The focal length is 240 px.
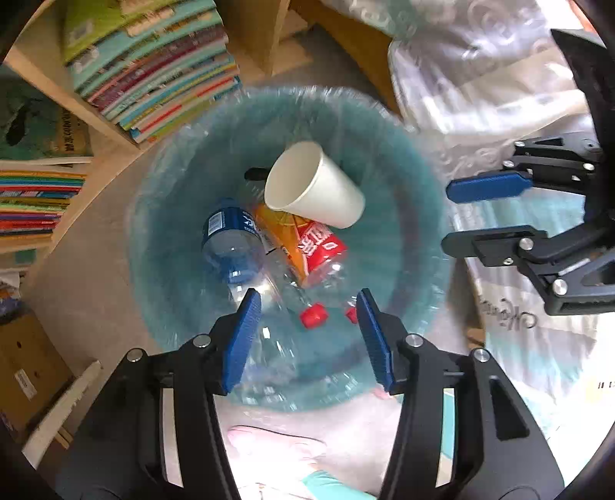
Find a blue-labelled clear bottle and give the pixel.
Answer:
[231, 239]

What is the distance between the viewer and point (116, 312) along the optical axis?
274mm

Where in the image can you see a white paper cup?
(315,189)

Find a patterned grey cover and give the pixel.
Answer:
(500, 96)

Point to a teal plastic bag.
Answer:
[415,162]

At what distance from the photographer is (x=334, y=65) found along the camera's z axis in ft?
1.149

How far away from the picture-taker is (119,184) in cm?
27.7

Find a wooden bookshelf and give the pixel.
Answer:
(115, 127)

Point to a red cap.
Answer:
(314,316)
